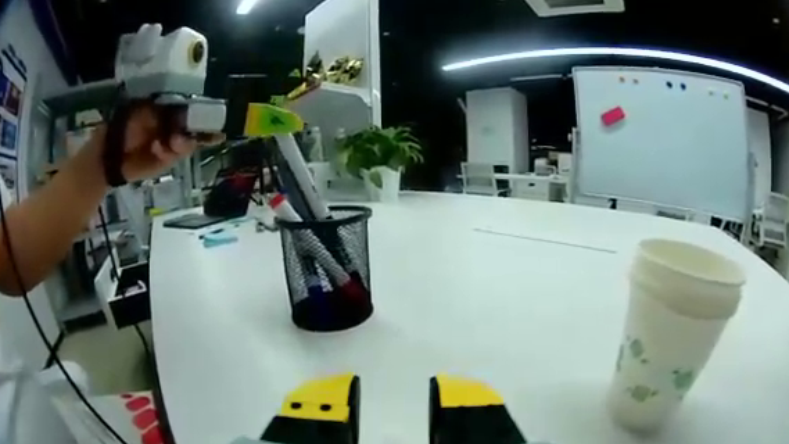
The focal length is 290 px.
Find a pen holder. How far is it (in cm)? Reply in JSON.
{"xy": [323, 250], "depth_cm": 22.7}
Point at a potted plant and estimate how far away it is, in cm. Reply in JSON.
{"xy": [376, 153], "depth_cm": 105.5}
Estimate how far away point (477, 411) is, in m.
0.079
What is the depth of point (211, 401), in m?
0.142
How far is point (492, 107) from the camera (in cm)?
550.2
